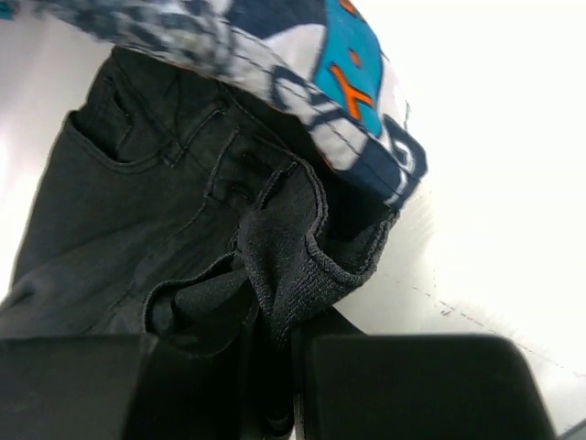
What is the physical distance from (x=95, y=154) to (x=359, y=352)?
0.302 meters

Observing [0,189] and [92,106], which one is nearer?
[92,106]

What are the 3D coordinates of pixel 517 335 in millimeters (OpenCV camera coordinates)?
(120, 61, 193)

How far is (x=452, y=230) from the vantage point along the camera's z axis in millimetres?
201

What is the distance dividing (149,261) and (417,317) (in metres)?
0.195

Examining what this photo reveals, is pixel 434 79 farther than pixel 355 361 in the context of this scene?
Yes

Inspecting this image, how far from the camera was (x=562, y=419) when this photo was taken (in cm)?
18.8

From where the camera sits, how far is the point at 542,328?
188 mm

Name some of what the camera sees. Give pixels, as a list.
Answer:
- waistband (316, 229)

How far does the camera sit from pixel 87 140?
281 mm

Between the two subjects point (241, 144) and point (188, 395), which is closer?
point (188, 395)

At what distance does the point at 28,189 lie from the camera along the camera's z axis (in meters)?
0.345

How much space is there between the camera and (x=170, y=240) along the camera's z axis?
27.0 cm

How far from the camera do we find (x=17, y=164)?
0.348 metres

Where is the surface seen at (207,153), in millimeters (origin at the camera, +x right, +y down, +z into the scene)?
(-61, -48, 254)

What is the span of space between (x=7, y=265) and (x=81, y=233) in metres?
0.147

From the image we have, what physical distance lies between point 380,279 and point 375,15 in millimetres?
153

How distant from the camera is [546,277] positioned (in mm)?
185
